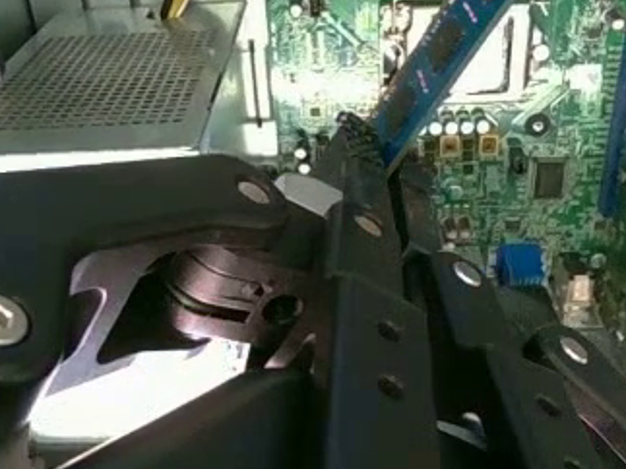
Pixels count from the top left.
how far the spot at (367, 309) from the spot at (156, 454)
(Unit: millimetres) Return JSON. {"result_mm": 34}
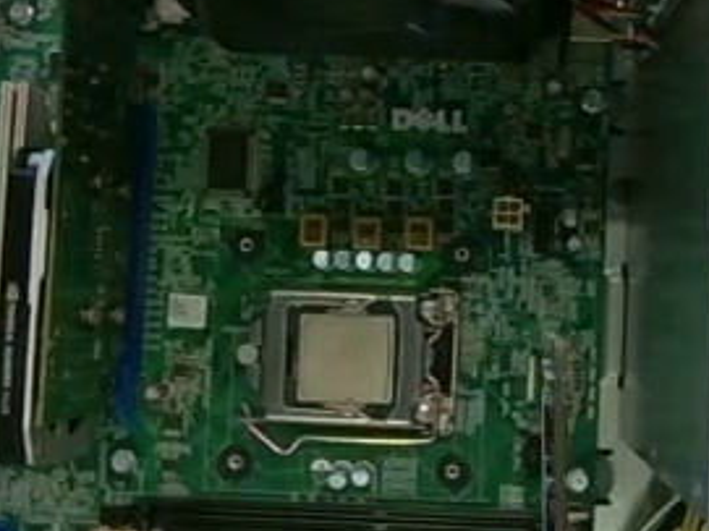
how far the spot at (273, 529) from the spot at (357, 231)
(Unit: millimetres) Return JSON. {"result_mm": 105}
